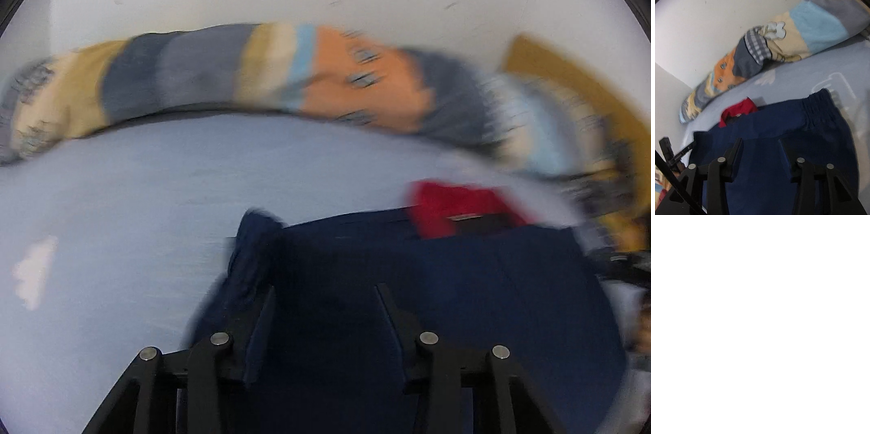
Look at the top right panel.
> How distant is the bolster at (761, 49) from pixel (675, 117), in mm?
1282mm.
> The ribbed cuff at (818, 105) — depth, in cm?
16.3cm.
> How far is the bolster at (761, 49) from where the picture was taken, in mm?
265mm.
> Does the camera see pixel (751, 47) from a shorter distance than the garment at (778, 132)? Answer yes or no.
No.
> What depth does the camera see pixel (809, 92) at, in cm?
20.2cm.
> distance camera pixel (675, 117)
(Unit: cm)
90.6cm.
